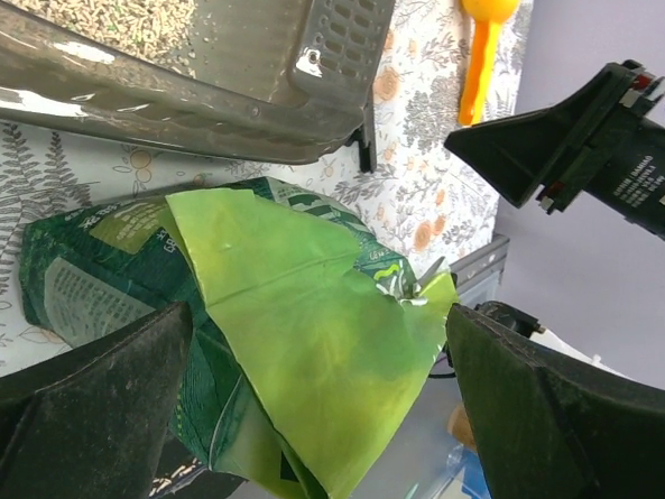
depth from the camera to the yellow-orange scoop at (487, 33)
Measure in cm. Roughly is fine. 48 cm
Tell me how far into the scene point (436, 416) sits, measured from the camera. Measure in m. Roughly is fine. 0.78 m
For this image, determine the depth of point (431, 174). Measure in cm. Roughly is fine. 53 cm
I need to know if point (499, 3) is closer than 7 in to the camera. No
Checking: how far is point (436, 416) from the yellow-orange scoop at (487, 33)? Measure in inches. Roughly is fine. 24 in
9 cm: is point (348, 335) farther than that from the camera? Yes
